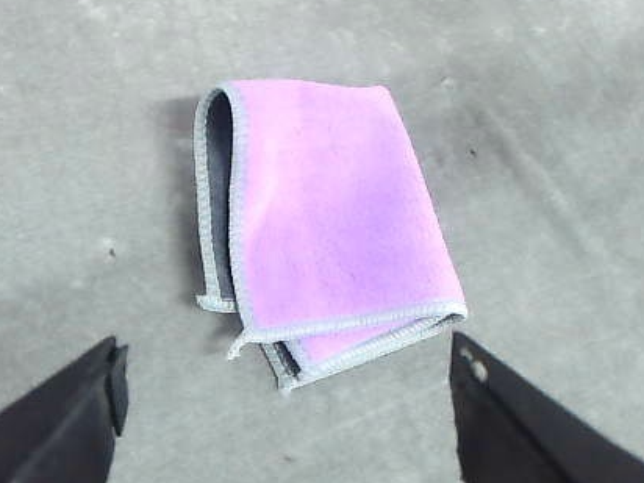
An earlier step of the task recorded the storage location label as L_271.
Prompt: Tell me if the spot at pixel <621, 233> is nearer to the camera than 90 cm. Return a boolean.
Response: True

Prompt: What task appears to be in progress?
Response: The gripper appears to be positioned to handle the item lying on the surface, though the exact task is not certain.

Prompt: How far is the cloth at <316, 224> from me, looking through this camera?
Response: ~35.2 cm

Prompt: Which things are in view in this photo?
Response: A folded cloth, a grey surface and two dark gripper fingers are in view.

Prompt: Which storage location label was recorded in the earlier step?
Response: L_271

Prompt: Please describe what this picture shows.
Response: The picture shows a folded pink and purple cloth with pale stitched edging lying on a grey surface, with dark gripper fingers at the lower corners.

